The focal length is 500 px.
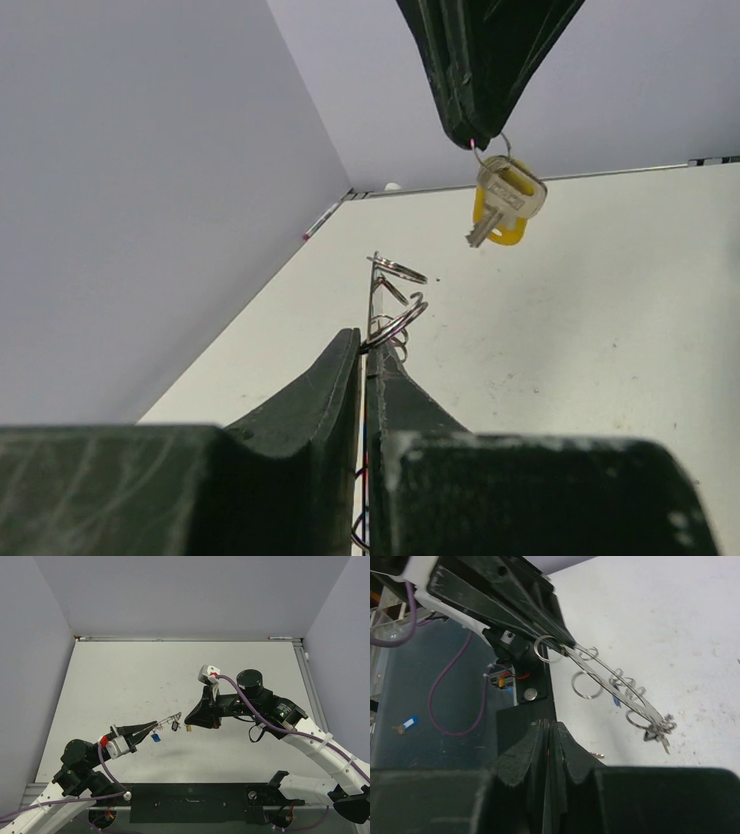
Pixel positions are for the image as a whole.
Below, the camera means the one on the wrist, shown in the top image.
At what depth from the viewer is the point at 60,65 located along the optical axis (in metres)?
0.66

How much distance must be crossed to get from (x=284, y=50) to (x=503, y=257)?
599 millimetres

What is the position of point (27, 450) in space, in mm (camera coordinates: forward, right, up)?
(33, -23, -11)

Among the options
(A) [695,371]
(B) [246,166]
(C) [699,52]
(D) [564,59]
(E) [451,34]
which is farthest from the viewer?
(B) [246,166]

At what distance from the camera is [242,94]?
0.88 meters

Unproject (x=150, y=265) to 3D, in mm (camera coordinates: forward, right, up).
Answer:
(765, -333, 18)

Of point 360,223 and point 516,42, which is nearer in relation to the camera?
point 516,42

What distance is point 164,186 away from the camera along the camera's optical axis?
0.78m

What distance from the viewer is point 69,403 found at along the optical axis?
68.2 centimetres

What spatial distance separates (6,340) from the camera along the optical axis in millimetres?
622

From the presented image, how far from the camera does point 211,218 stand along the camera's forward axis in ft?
2.78

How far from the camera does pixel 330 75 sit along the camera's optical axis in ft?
3.14

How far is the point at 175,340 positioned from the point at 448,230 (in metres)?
0.47

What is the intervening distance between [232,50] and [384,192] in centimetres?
38.1

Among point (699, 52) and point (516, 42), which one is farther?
point (699, 52)

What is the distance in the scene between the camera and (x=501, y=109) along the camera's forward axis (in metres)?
0.16

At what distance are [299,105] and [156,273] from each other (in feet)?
1.46

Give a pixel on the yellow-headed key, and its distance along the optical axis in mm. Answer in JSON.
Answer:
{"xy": [507, 203], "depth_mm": 179}
